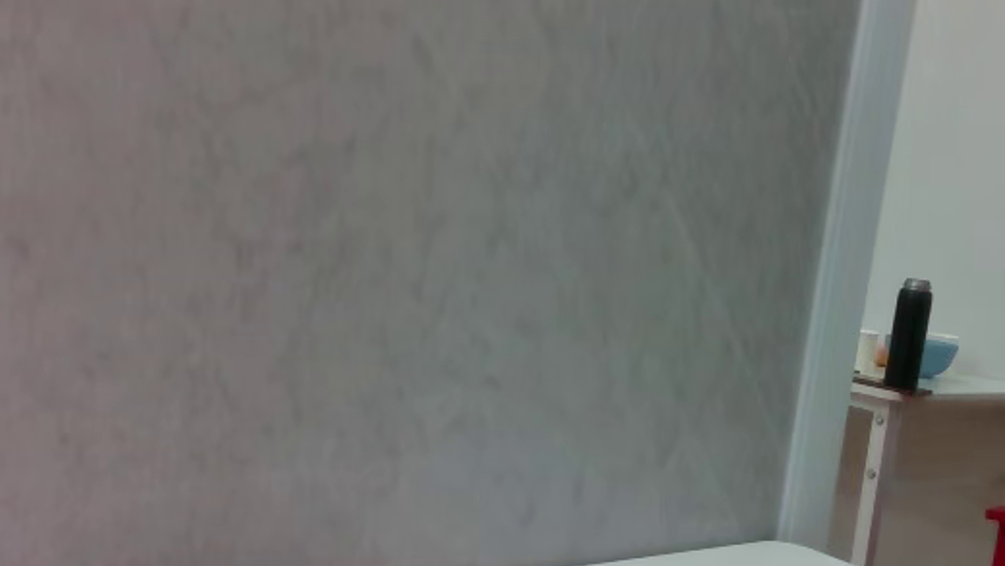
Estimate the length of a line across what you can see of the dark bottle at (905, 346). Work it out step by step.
Real size ≈ 19.8 cm
Edges: (898, 387), (918, 279)
Apparent size = √((918 - 898)² + (387 - 279)²) = 110 px
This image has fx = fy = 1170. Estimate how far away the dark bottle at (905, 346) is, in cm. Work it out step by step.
Distance from the camera = focal length × real size / apparent size = 1170 × 19.8 / 110 = 210.6 cm
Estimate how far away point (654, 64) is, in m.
0.782
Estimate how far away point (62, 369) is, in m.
0.547
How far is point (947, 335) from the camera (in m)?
2.501
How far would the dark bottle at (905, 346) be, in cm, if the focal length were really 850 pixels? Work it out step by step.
Distance from the camera = focal length × real size / apparent size = 850 × 19.8 / 110 = 153.0 cm
